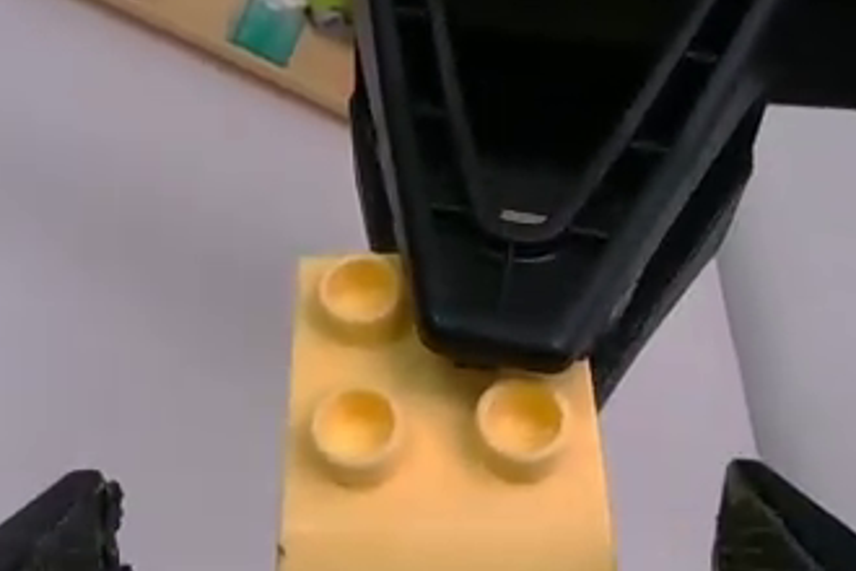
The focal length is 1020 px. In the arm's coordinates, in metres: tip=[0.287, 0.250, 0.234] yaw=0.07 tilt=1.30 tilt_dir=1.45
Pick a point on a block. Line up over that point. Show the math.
Block: pixel (447, 561)
Where the gripper would land: (420, 524)
Offset right in the image ~ 0.002 m
Offset up in the image ~ -0.004 m
Image right, in the arm's axes = (cos(yaw), sin(yaw)) = (cos(0.07), sin(0.07)) = (0.998, 0.070)
Image up, in the arm's axes = (-sin(yaw), cos(yaw)) = (-0.070, 0.998)
Move = offset right * image right + offset up * image up = 0.002 * (0.998, 0.070) + (-0.004) * (-0.070, 0.998) = (0.002, -0.004) m
Target = tip + move = (0.287, 0.250) + (0.002, -0.004) = (0.289, 0.246) m
Distance to move = sqrt(0.002**2 + (-0.004)**2) = 0.004 m
Lined up before moving (within 0.02 m)? 0.004 < 0.02, so yes
